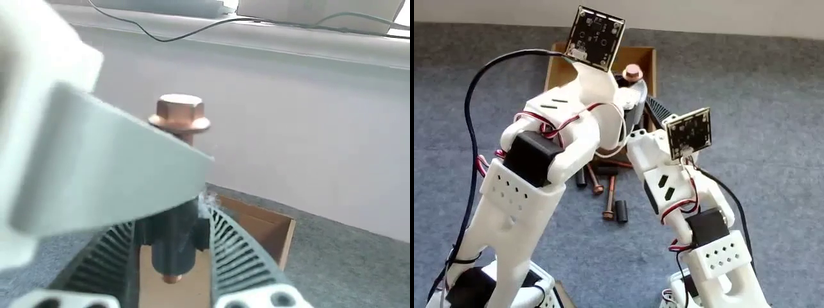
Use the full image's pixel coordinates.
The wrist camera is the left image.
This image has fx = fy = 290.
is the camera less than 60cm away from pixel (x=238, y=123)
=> Yes.
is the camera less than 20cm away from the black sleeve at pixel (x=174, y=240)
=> Yes.
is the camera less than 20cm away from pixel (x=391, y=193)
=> No.
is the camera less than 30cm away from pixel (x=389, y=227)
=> No.
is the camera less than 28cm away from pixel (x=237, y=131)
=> No.
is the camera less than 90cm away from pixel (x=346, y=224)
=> Yes.
